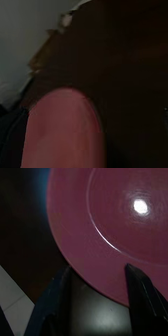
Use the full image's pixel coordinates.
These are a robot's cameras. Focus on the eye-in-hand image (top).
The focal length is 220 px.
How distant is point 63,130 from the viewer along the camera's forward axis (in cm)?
20.3

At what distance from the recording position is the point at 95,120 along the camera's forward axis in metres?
0.152

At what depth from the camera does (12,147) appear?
0.271 ft

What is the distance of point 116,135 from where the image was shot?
188 mm

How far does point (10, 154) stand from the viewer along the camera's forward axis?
3.13 inches

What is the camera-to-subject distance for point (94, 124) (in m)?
0.148

